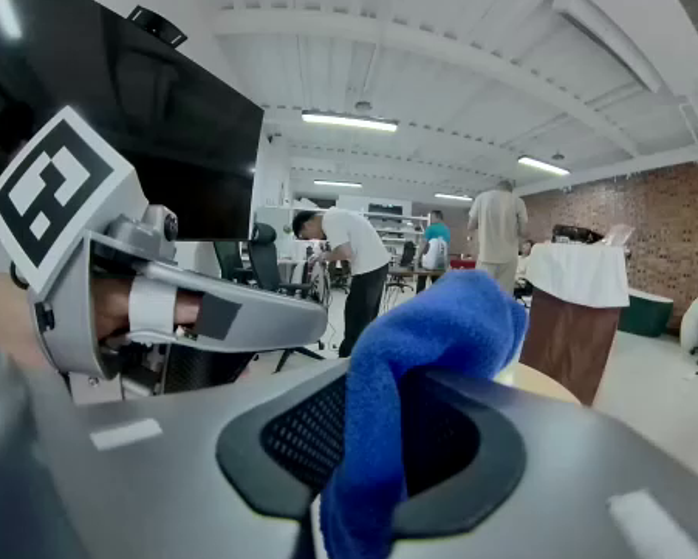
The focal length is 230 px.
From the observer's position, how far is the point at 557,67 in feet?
3.859

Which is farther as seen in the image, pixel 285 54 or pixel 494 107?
pixel 494 107

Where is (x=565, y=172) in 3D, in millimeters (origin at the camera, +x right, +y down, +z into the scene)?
(3768, -1775, 2777)

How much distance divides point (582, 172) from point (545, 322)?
486.5 centimetres

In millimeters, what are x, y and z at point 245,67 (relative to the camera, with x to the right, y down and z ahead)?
(-1274, -2339, 1937)

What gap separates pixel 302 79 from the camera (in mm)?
2195

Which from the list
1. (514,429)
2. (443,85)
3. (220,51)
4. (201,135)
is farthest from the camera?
(443,85)

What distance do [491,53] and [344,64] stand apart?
1.537 m

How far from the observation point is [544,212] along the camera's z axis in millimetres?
3969

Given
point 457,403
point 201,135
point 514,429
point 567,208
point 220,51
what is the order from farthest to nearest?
point 567,208
point 220,51
point 201,135
point 457,403
point 514,429

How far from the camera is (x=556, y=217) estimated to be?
12.051ft

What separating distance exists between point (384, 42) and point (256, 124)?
145.0cm

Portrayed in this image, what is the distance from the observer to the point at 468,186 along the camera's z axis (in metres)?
4.658

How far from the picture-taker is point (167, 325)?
0.326 ft

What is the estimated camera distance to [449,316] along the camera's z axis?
83 millimetres

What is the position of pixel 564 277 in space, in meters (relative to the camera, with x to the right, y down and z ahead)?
(0.859, 0.021, 0.716)

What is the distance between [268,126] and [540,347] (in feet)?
14.751

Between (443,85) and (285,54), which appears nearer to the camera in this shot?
(285,54)

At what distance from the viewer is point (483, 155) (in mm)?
3620

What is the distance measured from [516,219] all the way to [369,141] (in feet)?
9.999

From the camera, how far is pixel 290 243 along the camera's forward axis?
3057mm

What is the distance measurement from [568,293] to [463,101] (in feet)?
9.326

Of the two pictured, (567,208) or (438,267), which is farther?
(567,208)
